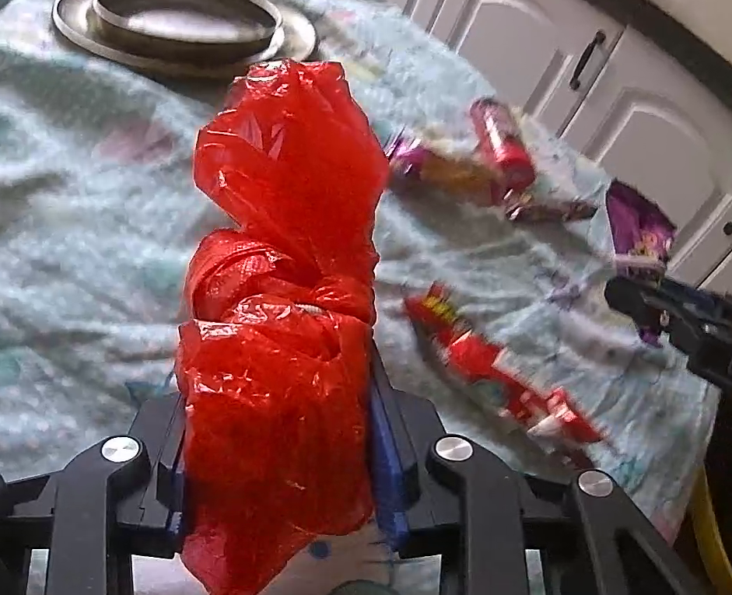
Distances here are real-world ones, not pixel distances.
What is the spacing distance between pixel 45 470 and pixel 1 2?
32.7cm

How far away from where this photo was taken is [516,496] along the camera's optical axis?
0.230 feet

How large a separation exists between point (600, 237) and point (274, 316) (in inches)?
12.61

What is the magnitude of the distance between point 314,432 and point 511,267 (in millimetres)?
201

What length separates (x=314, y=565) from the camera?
12.7 centimetres

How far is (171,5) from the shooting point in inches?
12.07

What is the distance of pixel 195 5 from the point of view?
12.43 inches

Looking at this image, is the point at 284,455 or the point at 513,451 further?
the point at 513,451

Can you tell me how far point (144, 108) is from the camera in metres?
0.205

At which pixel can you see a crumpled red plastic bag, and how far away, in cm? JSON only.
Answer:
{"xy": [282, 297], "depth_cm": 10.2}

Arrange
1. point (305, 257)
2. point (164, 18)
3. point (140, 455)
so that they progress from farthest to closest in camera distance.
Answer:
point (164, 18) → point (305, 257) → point (140, 455)

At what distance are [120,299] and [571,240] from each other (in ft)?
0.931

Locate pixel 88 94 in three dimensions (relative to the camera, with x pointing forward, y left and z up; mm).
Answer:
(195, 137, 101)

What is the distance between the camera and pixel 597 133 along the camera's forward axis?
78.7 centimetres

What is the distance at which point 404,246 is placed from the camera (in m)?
0.230

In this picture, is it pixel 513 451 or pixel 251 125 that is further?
pixel 513 451

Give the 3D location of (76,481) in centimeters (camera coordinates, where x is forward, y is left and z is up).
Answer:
(6.2, 4.4, -3.1)

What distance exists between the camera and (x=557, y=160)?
38.5 cm
